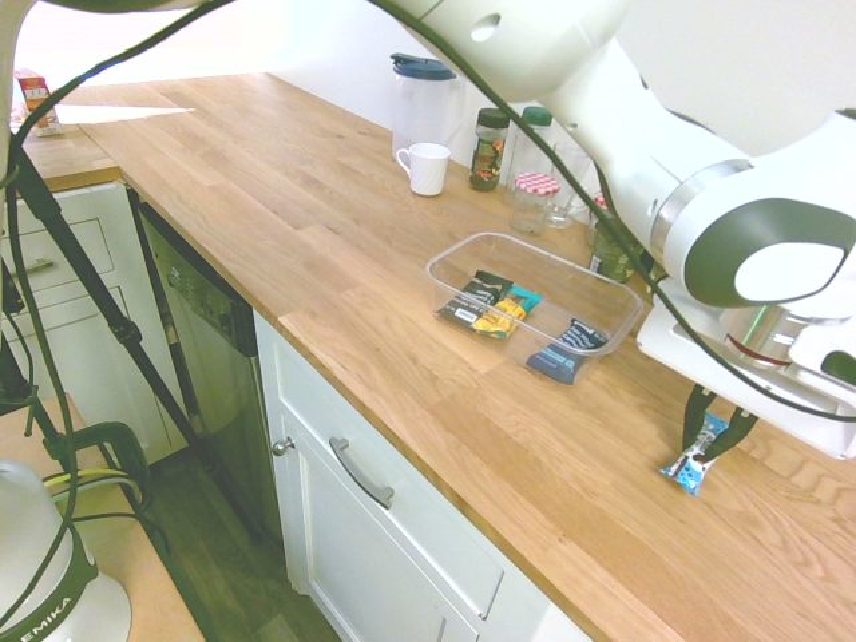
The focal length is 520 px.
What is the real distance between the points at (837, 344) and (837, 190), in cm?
12.5
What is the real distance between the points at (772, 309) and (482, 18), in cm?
31.9
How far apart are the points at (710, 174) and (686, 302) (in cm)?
15.9
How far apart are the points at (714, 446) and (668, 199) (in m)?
0.29
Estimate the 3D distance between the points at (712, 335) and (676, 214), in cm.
16.6
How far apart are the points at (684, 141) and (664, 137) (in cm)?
1.6
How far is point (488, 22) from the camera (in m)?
0.22
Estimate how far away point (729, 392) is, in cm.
47.7
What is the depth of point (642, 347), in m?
0.53
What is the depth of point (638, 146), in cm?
40.2
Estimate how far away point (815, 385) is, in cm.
41.7
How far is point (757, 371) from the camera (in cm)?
45.3
